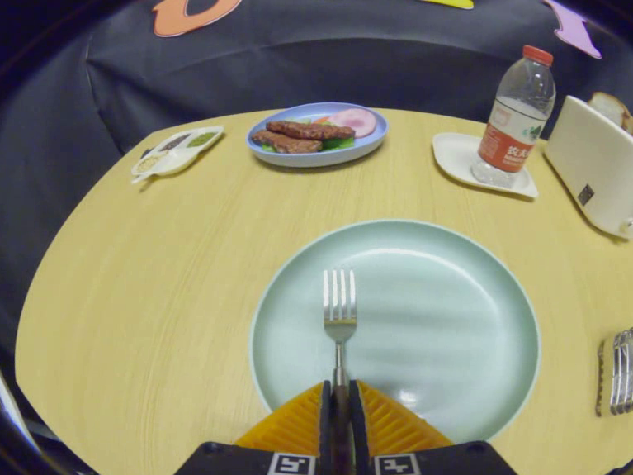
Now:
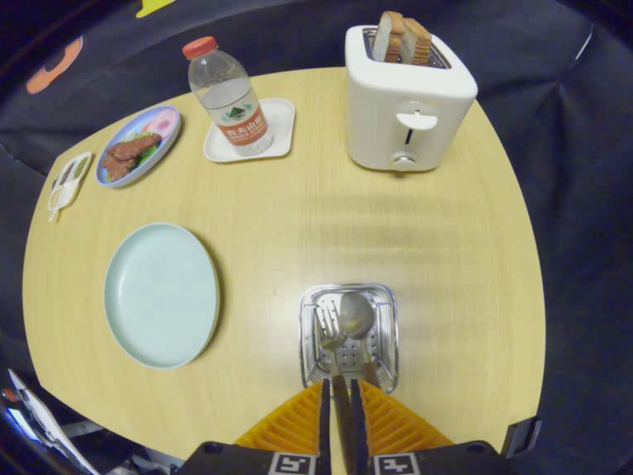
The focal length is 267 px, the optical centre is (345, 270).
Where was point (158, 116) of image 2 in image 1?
[341, 112]
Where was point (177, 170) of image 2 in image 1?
[399, 174]
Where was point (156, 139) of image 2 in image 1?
[355, 131]
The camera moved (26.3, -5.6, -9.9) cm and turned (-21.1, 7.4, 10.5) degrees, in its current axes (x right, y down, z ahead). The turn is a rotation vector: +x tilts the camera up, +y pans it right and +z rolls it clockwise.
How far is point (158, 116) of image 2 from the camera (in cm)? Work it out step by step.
Match in image 1: (341, 112)
Lens distortion: too large to triangulate
Depth by eye ≈ 32.9 cm
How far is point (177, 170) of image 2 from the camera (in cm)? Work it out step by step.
Match in image 1: (399, 174)
Lens distortion: too large to triangulate
Depth by eye ≈ 33.4 cm
